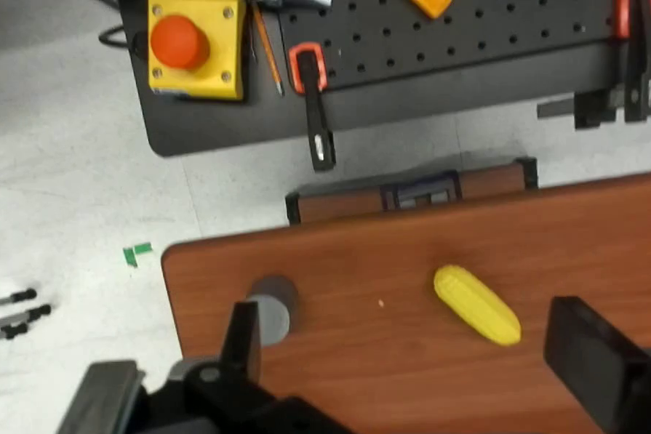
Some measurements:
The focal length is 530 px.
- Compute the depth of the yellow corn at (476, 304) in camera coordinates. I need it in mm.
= 428
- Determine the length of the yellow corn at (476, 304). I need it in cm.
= 8.9
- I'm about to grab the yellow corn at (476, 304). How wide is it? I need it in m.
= 0.033
